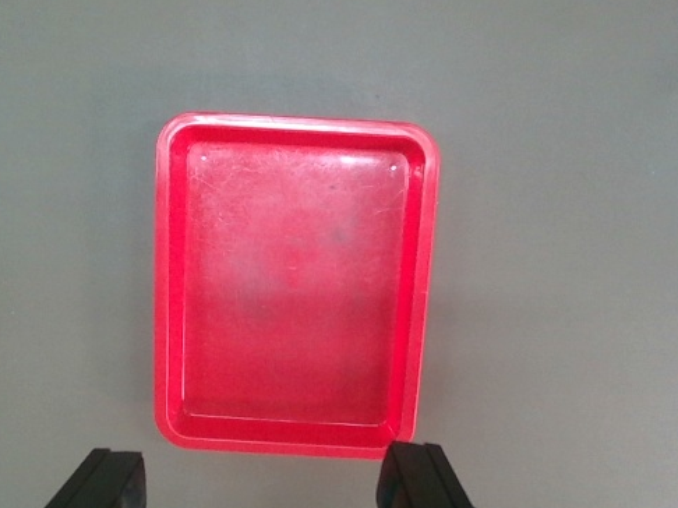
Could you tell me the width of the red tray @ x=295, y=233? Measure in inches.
around 10.3 in
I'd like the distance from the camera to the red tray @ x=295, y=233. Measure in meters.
around 0.542 m
